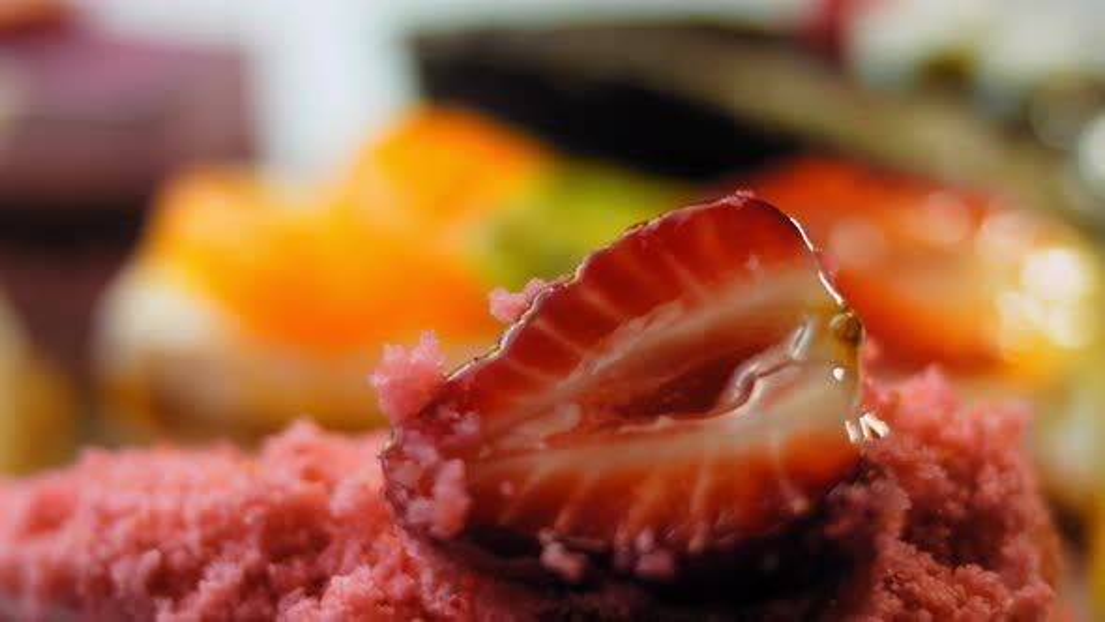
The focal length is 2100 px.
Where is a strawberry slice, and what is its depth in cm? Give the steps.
Location: (650, 398)
Edge pixels: (399, 514), (849, 311)
Apparent size = sqrt((849 - 399)^2 + (514 - 311)^2) = 494 px
Actual size: about 3.1 cm
Depth = focal length * actual size / apparent size = 2100 * 3.1 / 494 = 13.2 cm
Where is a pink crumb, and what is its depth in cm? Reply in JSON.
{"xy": [409, 377], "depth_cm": 13.3}
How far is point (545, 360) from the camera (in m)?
0.132
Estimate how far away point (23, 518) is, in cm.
16.0
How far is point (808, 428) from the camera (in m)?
0.128
